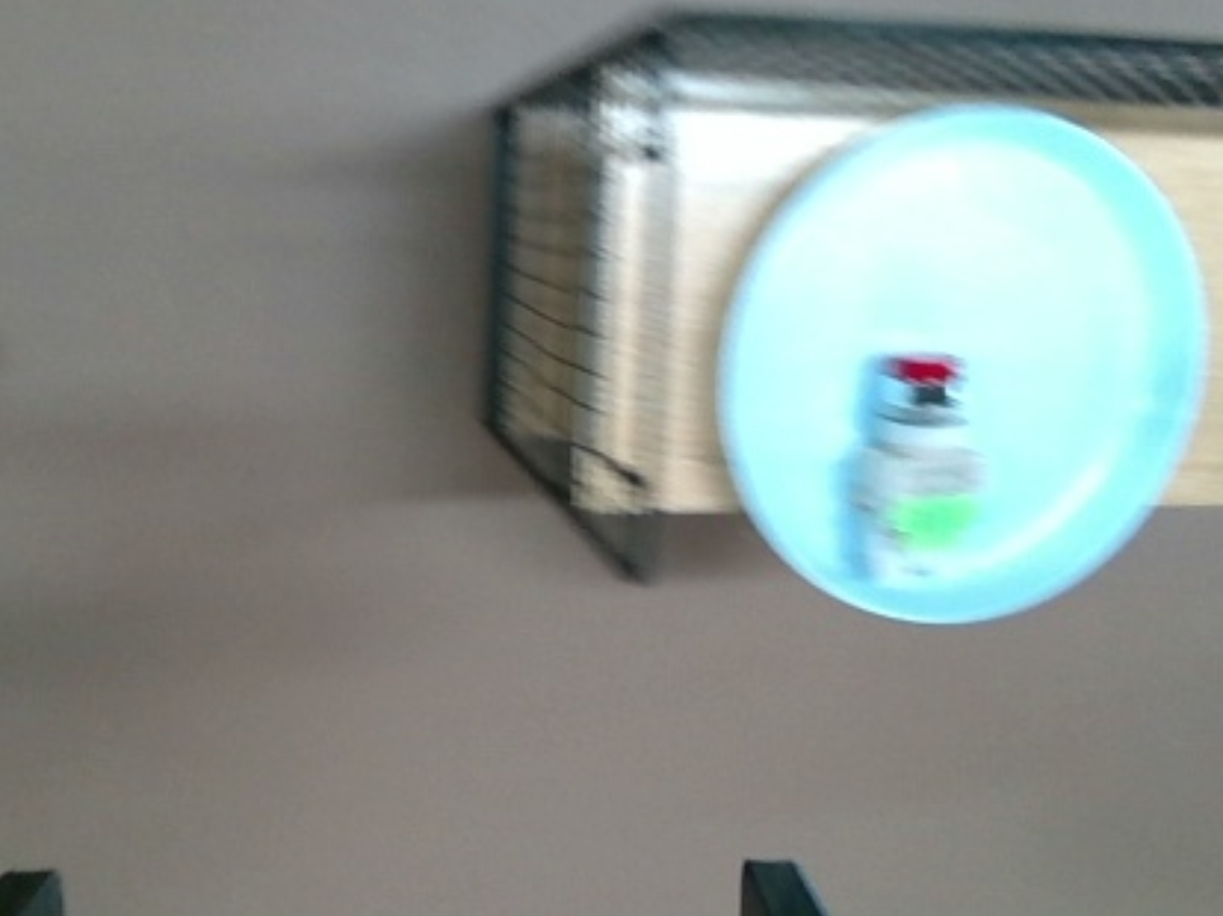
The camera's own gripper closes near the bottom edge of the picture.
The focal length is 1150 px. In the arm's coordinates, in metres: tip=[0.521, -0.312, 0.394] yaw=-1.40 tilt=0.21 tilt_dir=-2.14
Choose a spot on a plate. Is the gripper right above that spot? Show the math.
Plate: pixel (1064, 270)
Going straight down, the gripper lands at: (329, 402)
Error right in the picture: about 0.270 m
Error up in the picture: about 0.065 m
Picture right, in the arm's axes = (cos(yaw), sin(yaw)) = (cos(-1.40), sin(-1.40)) = (0.170, -0.985)
Picture up, in the arm's axes = (-sin(yaw), cos(yaw)) = (0.985, 0.170)
Move = error right * picture right + error up * picture up = 0.270 * (0.170, -0.985) + 0.065 * (0.985, 0.170) = (0.110, -0.255) m
Goal = tip + move = (0.521, -0.312) + (0.110, -0.255) = (0.631, -0.567) m
Distance to move = sqrt(0.110^2 + (-0.255)^2) = 0.278 m
Lined up (within 0.02 m)? 0.278 >= 0.02, so no
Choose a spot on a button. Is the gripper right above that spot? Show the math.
Button: pixel (926, 370)
Going straight down, the gripper lands at: (329, 402)
Error right in the picture: about 0.207 m
Error up in the picture: about 0.032 m
Picture right, in the arm's axes = (cos(yaw), sin(yaw)) = (cos(-1.40), sin(-1.40)) = (0.170, -0.985)
Picture up, in the arm's axes = (-sin(yaw), cos(yaw)) = (0.985, 0.170)
Move = error right * picture right + error up * picture up = 0.207 * (0.170, -0.985) + 0.032 * (0.985, 0.170) = (0.067, -0.198) m
Goal = tip + move = (0.521, -0.312) + (0.067, -0.198) = (0.588, -0.510) m
Distance to move = sqrt(0.067^2 + (-0.198)^2) = 0.209 m
Lined up (within 0.02 m)? 0.209 >= 0.02, so no
